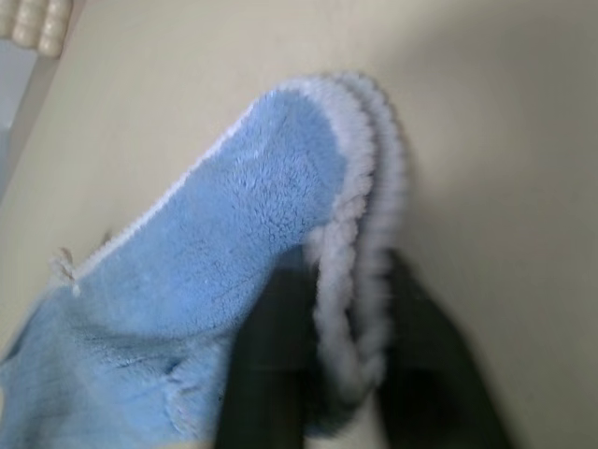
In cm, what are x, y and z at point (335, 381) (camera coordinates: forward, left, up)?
(6.3, -0.7, -2.7)

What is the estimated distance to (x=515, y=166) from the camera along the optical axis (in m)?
0.07

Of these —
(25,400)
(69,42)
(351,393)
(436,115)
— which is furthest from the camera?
(69,42)

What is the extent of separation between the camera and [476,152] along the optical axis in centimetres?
8.0

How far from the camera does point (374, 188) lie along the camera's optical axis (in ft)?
0.28

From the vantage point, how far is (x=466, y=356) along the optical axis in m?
0.06

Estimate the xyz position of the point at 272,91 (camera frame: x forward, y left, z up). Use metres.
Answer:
(0.111, 0.007, 0.040)

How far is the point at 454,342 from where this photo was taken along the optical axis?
6.3 cm

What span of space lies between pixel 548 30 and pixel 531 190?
3.3 centimetres

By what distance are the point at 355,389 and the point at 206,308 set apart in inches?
2.73

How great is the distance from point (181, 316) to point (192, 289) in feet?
0.03

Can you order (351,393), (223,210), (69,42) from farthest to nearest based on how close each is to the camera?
(69,42)
(223,210)
(351,393)

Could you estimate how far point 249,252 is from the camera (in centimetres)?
11.0

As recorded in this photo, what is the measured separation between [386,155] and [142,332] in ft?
0.37

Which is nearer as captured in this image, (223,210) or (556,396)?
(556,396)

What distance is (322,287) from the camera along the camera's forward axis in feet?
0.23

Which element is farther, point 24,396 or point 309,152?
point 24,396

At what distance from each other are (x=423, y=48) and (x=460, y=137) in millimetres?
26

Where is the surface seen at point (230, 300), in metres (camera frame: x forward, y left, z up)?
(0.114, 0.020, -0.024)

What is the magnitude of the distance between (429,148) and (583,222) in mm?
33

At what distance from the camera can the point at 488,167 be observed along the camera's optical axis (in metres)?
0.08

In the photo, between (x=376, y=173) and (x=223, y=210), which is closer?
(x=376, y=173)

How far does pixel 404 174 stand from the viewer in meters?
0.09
